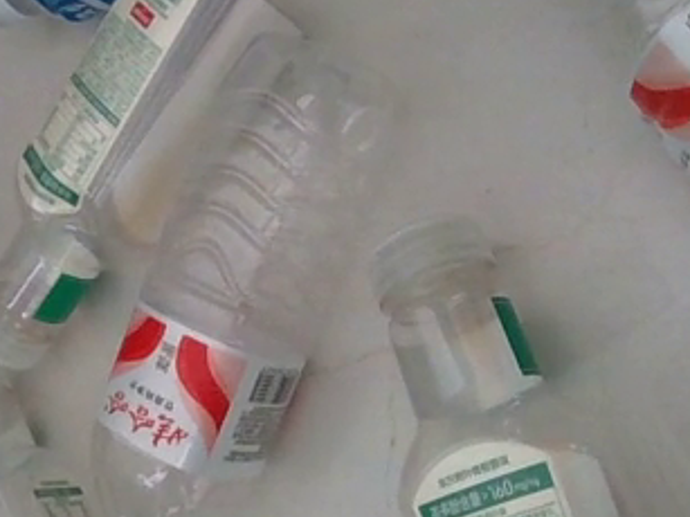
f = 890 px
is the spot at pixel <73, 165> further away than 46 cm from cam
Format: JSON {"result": false}
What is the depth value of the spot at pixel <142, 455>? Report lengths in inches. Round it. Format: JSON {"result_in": 12}
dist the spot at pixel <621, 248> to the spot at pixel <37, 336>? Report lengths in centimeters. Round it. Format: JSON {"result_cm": 24}
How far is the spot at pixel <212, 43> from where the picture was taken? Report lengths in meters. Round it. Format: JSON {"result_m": 0.33}
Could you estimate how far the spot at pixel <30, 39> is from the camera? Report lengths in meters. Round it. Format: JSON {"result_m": 0.46}
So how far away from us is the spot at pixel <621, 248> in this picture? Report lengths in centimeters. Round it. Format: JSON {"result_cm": 31}
